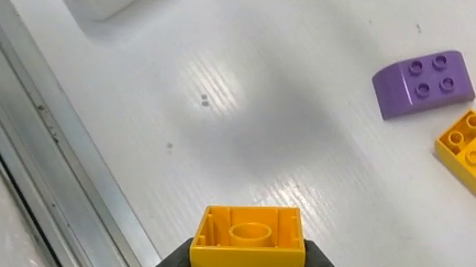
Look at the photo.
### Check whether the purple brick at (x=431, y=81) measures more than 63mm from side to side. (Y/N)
N

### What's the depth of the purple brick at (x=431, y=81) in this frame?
278mm

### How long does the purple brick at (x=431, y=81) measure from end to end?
59mm

